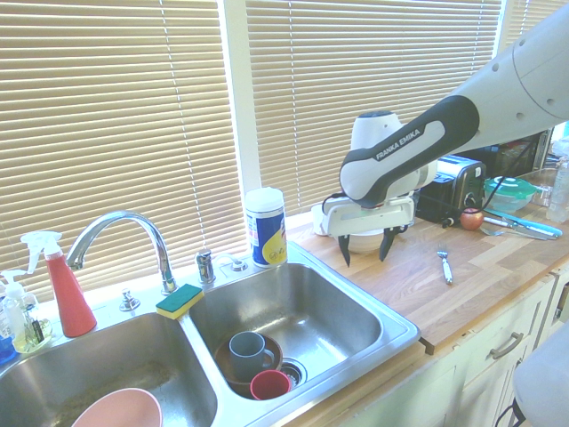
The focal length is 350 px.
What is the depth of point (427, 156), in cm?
47.0
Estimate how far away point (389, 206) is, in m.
0.757
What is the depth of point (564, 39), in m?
0.349
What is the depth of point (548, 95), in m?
0.376
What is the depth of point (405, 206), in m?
0.760
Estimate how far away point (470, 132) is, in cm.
42.7
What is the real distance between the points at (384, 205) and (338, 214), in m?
0.102
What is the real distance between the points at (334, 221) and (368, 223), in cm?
7.9
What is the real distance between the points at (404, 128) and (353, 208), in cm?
26.9
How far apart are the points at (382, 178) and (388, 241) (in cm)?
30.9
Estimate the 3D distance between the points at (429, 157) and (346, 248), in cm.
36.0
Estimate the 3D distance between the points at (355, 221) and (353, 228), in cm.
1.5
